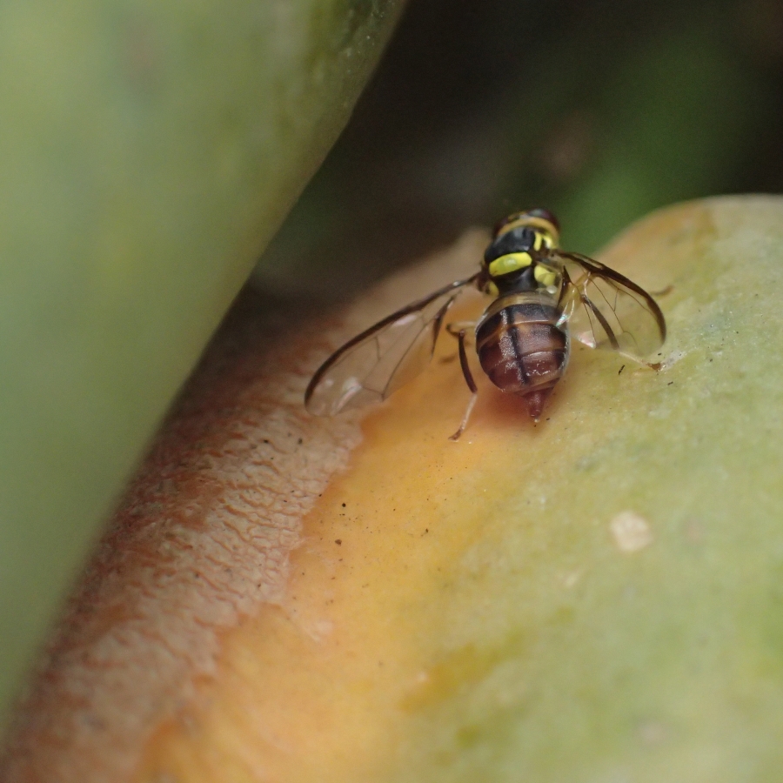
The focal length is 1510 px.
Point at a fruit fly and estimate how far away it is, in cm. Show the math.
Position in the image: (505, 324)
Opposite edges: (308, 384), (640, 287)
Apparent span = sqrt((640 - 308)**2 + (384 - 287)**2) = 346 px
Actual span ~ 1.1 cm
Depth = focal length * actual span / apparent span = 1510 * 1.1 / 346 = 4.8 cm
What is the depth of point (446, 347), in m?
0.053
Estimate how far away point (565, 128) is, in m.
0.061
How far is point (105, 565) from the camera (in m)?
0.042
